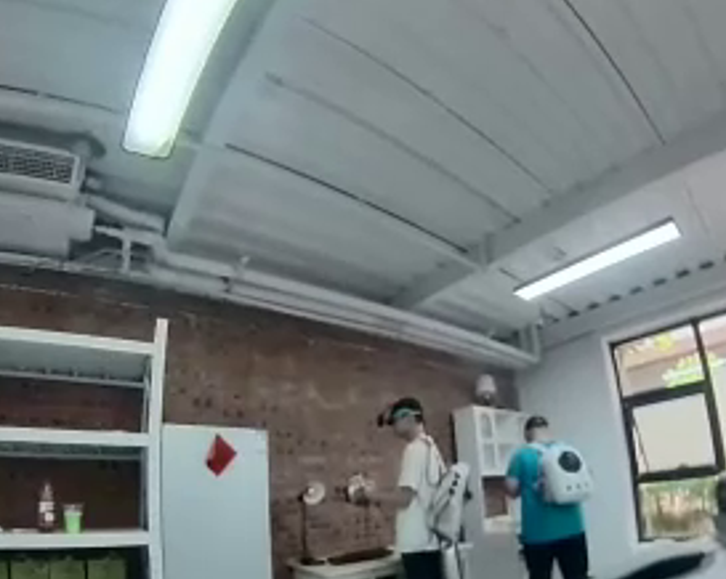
Can you see whether the surface at (259, 216) or the surface at (296, 569) is farther from the camera? The surface at (259, 216)
Can you see whether the surface at (384, 256) or the surface at (477, 179) is farther from the camera? The surface at (384, 256)
Can you see whether the surface at (695, 391) or the surface at (147, 264) is farther from the camera? The surface at (695, 391)
How far is the surface at (684, 187) from where the picture was taken? Roughly 2.46 metres
